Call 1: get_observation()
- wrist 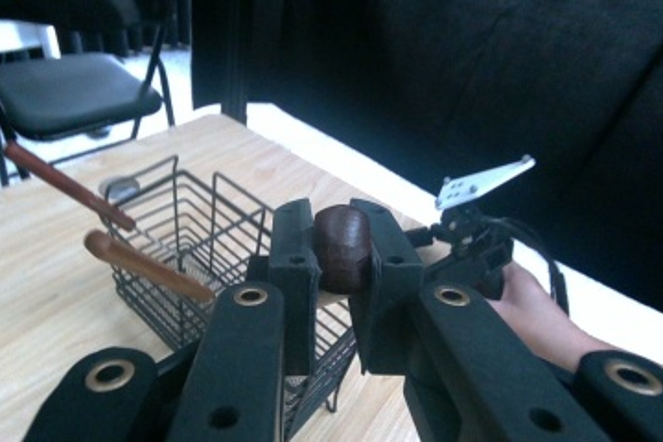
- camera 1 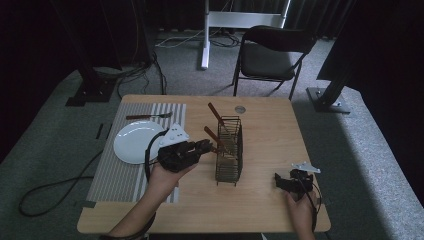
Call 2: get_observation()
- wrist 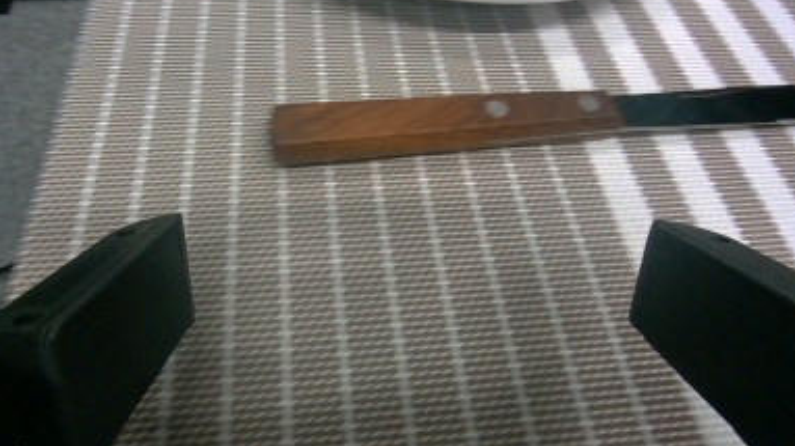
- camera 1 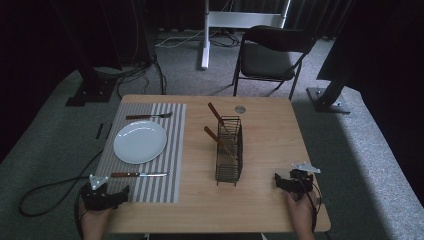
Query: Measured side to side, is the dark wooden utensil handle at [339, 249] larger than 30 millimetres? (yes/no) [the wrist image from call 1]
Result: no
